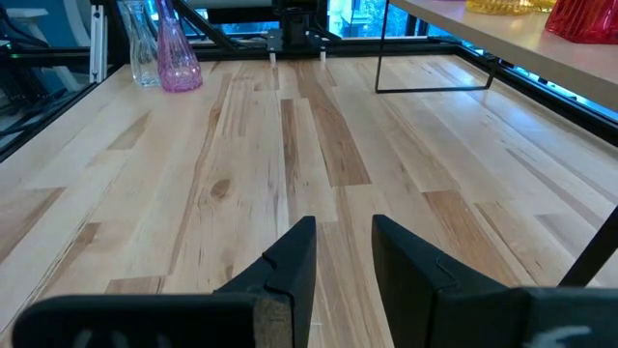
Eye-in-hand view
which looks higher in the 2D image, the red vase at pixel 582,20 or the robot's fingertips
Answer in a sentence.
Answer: The red vase at pixel 582,20 is higher in the 2D image.
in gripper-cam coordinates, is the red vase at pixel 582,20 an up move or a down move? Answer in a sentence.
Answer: To point right at the red vase at pixel 582,20, the image-frame shift for the gripper is up.
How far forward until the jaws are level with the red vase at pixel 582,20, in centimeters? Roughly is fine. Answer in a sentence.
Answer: Counting only the direction the gripper points, the red vase at pixel 582,20 is ahead of the jaw tips by 14 centimeters.
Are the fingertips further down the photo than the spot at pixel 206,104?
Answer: Yes.
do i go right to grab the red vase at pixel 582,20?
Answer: yes
